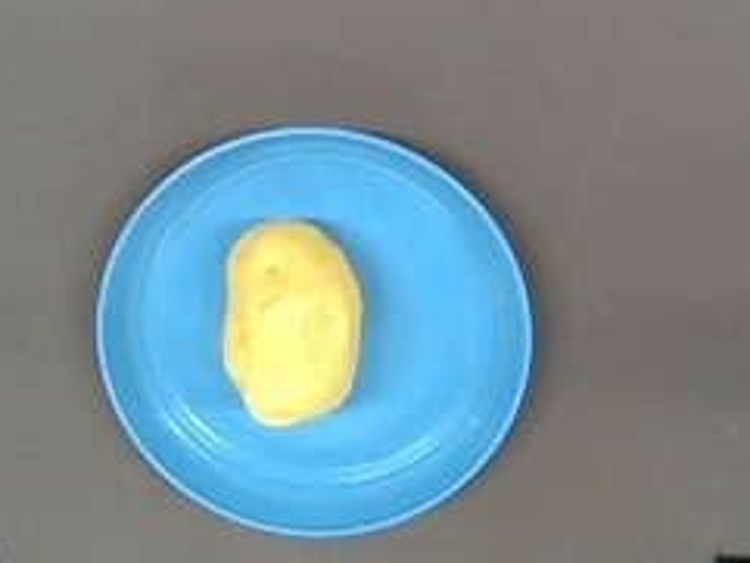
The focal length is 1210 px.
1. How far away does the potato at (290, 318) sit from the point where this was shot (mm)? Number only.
517
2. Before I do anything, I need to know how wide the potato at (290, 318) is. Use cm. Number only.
6
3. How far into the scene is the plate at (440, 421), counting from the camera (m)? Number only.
0.57
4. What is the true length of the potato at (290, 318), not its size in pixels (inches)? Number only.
3
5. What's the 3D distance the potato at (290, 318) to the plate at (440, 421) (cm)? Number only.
10
